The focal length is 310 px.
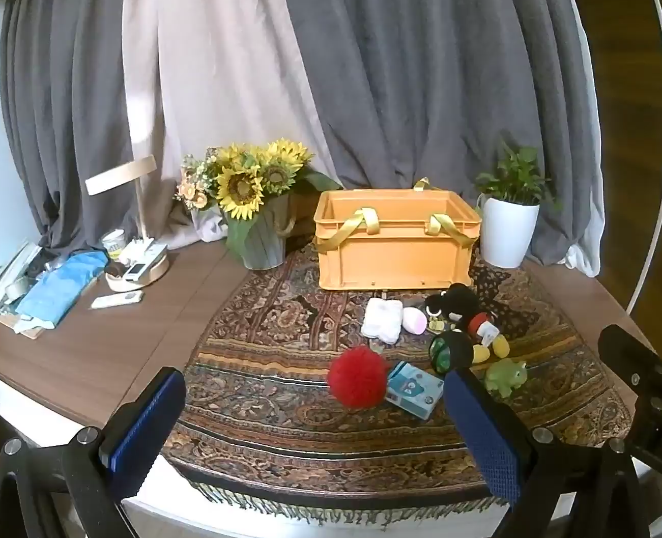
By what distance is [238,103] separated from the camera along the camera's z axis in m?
0.649

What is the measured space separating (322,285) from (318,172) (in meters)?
0.285

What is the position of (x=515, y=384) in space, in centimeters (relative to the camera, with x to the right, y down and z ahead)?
(23.8, 14.3, 32.9)

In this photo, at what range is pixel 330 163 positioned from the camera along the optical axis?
2.583 ft

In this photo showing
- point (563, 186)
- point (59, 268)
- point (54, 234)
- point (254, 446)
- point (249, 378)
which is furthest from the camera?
point (54, 234)

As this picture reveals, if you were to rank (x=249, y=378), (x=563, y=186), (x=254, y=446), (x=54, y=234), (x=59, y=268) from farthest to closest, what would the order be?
(x=54, y=234), (x=59, y=268), (x=563, y=186), (x=249, y=378), (x=254, y=446)

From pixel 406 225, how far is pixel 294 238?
370 millimetres

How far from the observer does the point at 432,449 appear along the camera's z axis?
0.970ft

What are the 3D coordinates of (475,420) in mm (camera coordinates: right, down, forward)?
(45, 46, 81)

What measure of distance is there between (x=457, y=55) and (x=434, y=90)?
0.508 ft

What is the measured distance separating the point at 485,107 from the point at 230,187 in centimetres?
59.0

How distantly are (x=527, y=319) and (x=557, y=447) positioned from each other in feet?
1.664

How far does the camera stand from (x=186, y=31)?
0.524 m

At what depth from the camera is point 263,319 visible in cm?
52.0

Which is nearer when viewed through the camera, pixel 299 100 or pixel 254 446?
pixel 254 446

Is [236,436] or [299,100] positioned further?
[299,100]

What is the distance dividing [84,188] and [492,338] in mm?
1048

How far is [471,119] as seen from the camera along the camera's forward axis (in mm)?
652

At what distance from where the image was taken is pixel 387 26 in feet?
1.719

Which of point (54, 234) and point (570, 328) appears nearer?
point (570, 328)

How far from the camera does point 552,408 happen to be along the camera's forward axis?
30.8 centimetres

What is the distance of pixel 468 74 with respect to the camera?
0.593 m

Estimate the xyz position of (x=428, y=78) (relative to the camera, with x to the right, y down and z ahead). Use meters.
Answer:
(0.217, -0.419, 0.571)
